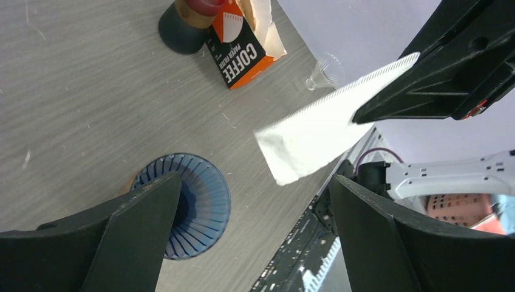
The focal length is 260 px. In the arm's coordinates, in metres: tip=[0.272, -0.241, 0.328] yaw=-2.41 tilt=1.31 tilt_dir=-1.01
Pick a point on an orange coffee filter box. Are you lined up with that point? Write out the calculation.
Orange coffee filter box: pixel (243, 44)
Going straight down, the gripper lands at: (143, 226)
Offset right in the picture ≈ 0.101 m
Offset up in the picture ≈ 0.311 m
Picture right, in the arm's axes = (cos(yaw), sin(yaw)) = (cos(-2.41), sin(-2.41)) = (-0.744, -0.668)
Picture up, in the arm's axes = (-sin(yaw), cos(yaw)) = (0.668, -0.744)
Move = offset right · picture right + offset up · picture up = 0.101 · (-0.744, -0.668) + 0.311 · (0.668, -0.744) = (0.133, -0.299) m
Goal = tip + move = (0.272, -0.241) + (0.133, -0.299) = (0.405, -0.540) m
Distance to move = √(0.133² + (-0.299)²) = 0.327 m
Lined up (within 0.02 m)? 0.327 ≥ 0.02, so no
